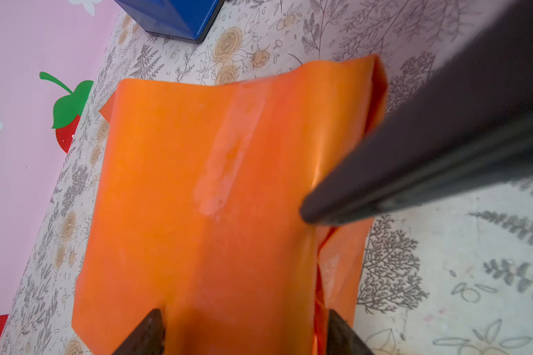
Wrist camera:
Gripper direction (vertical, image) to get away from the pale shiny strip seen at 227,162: down.
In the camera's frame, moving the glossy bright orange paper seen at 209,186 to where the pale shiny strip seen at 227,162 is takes 0.3 in right, 0.4 in up and 0.1 in back.
